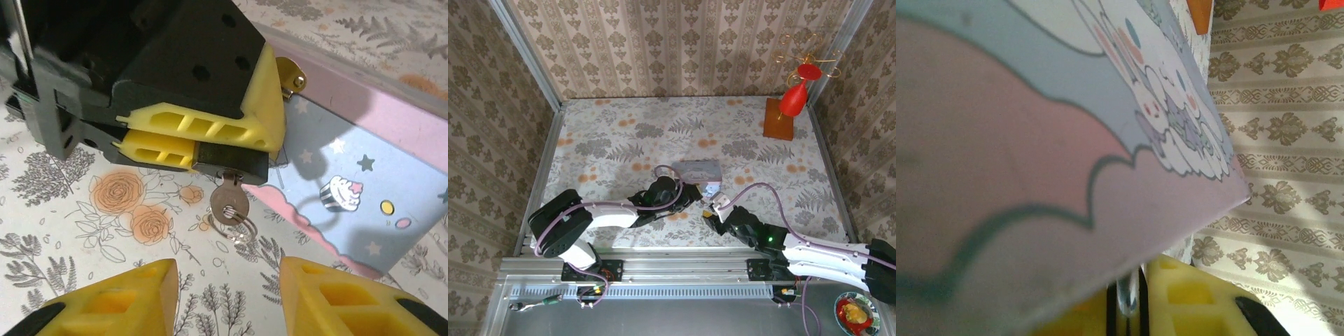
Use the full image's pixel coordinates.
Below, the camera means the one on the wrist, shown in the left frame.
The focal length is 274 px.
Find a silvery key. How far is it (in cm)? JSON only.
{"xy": [227, 203], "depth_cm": 10.6}
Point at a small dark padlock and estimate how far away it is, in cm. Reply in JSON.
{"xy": [231, 166], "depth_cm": 10.5}
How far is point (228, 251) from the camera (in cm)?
19.0
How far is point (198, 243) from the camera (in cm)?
19.2
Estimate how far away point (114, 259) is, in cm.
18.4
